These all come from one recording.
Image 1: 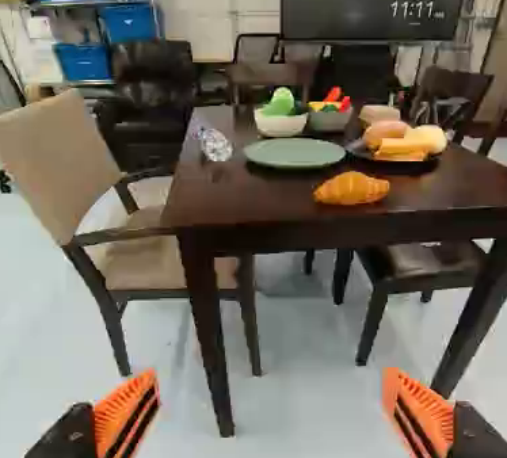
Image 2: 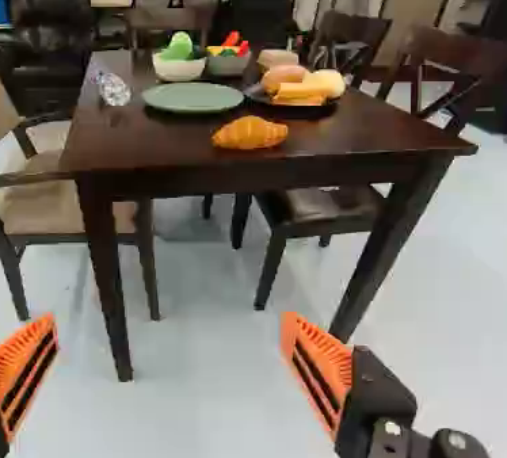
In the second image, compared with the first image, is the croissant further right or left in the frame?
left
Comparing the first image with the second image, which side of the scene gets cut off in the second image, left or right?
left
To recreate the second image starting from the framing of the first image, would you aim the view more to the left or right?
right
